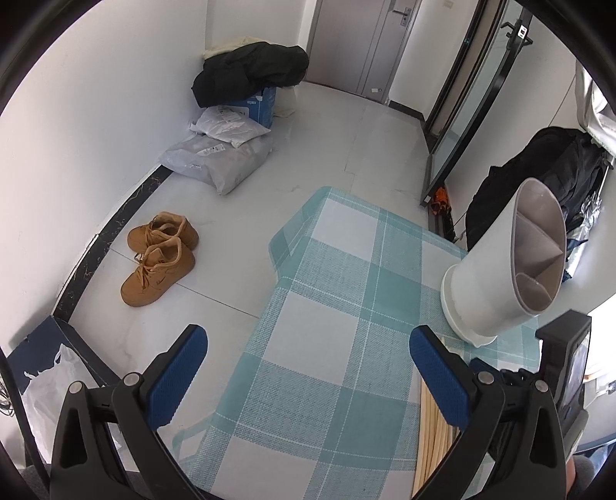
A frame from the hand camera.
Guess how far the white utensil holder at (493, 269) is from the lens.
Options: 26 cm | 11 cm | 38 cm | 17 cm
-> 17 cm
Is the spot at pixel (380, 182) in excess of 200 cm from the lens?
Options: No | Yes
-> No
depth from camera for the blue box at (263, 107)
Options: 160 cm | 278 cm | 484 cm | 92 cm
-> 92 cm
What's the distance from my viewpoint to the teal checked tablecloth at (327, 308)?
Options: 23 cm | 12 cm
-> 23 cm
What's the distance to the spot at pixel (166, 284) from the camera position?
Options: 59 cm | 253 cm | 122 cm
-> 59 cm
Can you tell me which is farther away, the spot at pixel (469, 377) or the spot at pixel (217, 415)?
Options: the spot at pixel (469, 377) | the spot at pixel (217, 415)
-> the spot at pixel (217, 415)
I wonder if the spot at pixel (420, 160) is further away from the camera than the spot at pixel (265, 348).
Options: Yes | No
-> Yes
